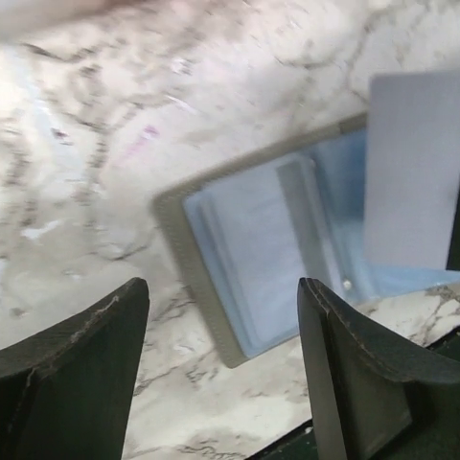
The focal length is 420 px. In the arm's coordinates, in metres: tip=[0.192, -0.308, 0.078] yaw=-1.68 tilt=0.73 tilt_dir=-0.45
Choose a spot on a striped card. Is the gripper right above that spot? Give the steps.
Striped card: pixel (448, 115)
Going straight down, the gripper lands at: (193, 248)
Gap right in the image ≈ 0.078 m
Gap up in the image ≈ 0.061 m
Image right, in the arm's axes = (cos(yaw), sin(yaw)) = (cos(-1.68), sin(-1.68)) = (-0.109, -0.994)
Image up, in the arm's axes = (-sin(yaw), cos(yaw)) = (0.994, -0.109)
Move = gap right × image right + gap up × image up = 0.078 × (-0.109, -0.994) + 0.061 × (0.994, -0.109) = (0.052, -0.084) m
New position = tip + move = (0.192, -0.308) + (0.052, -0.084) = (0.244, -0.392) m
Distance to move = √(0.052² + (-0.084)²) = 0.099 m
Lined up (within 0.02 m)? 0.099 ≥ 0.02, so no
